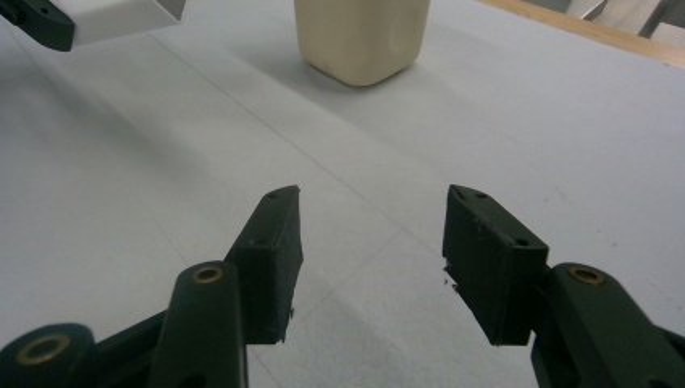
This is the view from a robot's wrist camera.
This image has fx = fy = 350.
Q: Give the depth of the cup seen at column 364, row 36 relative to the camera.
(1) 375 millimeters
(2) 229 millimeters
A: 2
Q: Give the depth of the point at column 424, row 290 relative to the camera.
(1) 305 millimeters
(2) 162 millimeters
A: 2
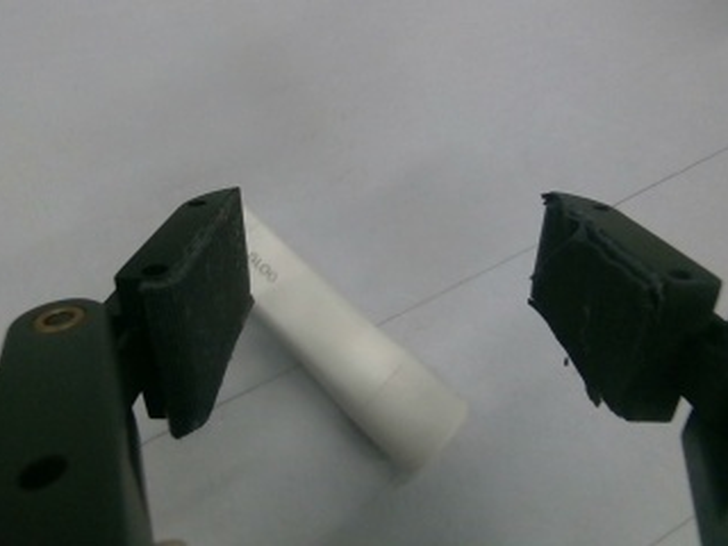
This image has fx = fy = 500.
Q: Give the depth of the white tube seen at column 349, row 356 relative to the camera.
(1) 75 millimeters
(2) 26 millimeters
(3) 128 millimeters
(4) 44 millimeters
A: 3
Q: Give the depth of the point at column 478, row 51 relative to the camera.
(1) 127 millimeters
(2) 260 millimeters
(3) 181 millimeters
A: 3
